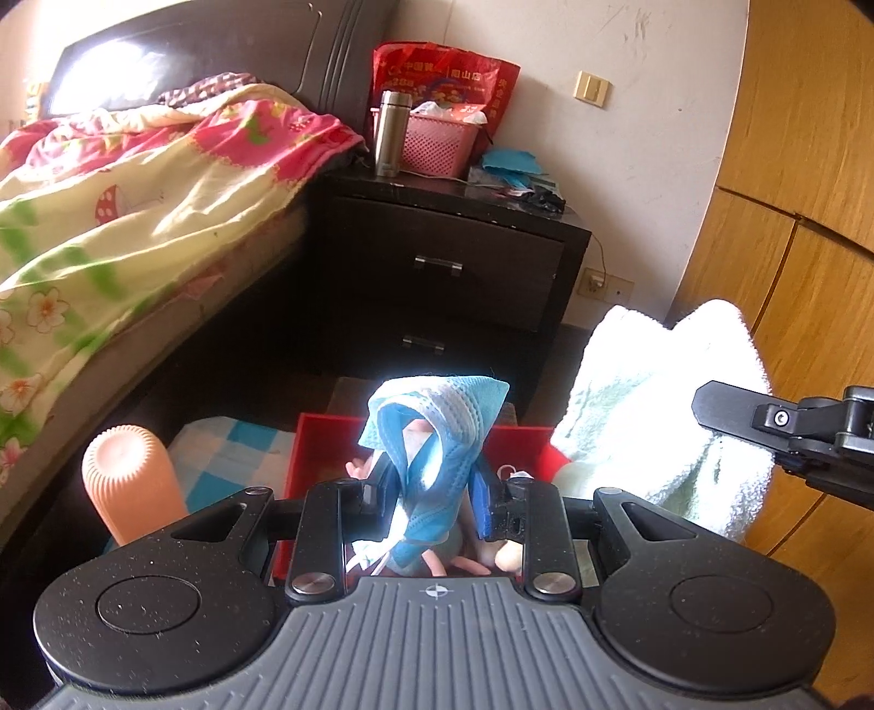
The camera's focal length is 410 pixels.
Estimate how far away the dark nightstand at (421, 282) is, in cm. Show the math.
True size ≈ 52.1 cm
Edge pixels: (308, 258), (562, 313)
Apparent size = √((562 - 308)² + (313 - 258)²) = 260 px
Depth = focal length · true size / apparent size = 410 · 52.1 / 260 = 82.2 cm
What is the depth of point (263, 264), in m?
0.63
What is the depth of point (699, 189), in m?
0.91
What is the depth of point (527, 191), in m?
0.79
